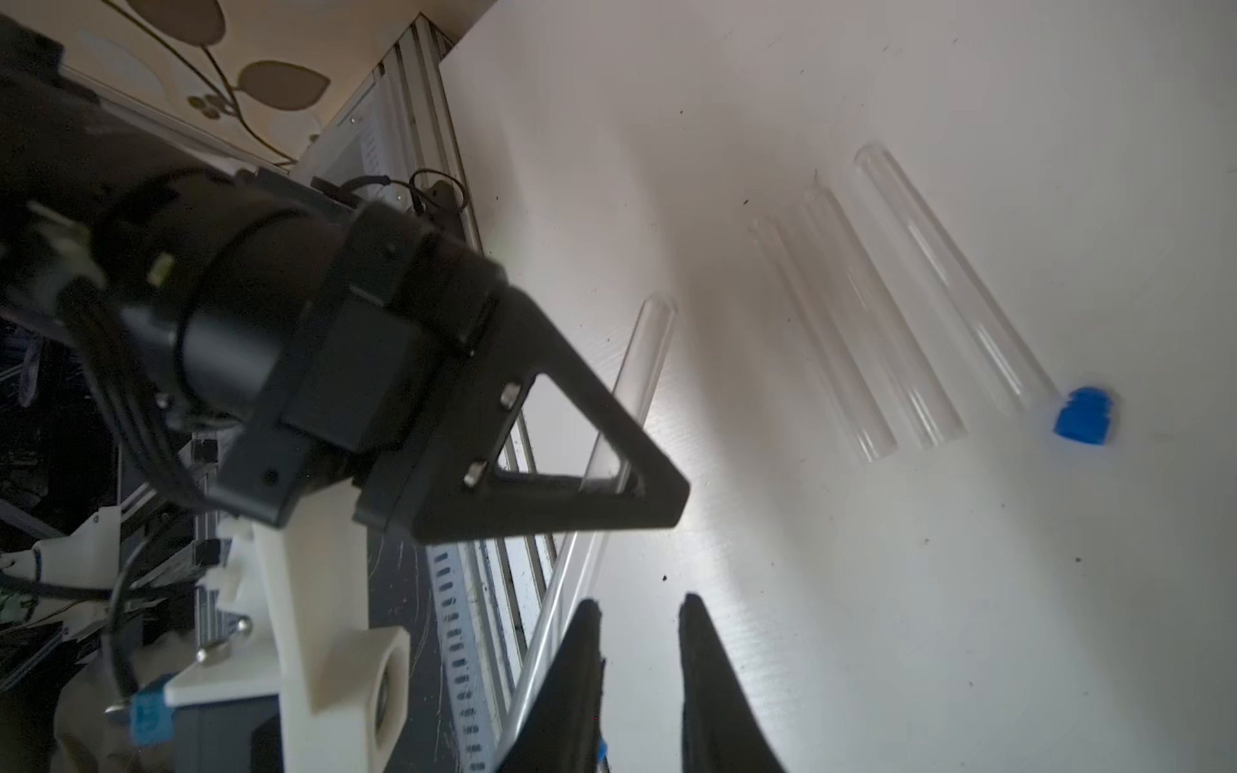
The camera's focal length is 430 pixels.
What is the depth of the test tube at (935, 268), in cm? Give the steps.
True span ≈ 14.8 cm
Opposite edges: (856, 155), (1032, 406)
Span in pixels = √((1032 - 856)² + (406 - 155)²) = 307 px
Distance = focal length × true span / span in pixels = 430 × 14.8 / 307 = 20.7 cm
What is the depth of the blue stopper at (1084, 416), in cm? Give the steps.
True span ≈ 2.3 cm
Opposite edges: (1077, 441), (1093, 387)
Span in pixels = √((1093 - 1077)² + (441 - 387)²) = 56 px
Distance = focal length × true span / span in pixels = 430 × 2.3 / 56 = 17.7 cm
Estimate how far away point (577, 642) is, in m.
0.080
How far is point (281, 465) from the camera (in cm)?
9.2
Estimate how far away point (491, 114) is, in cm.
39.7
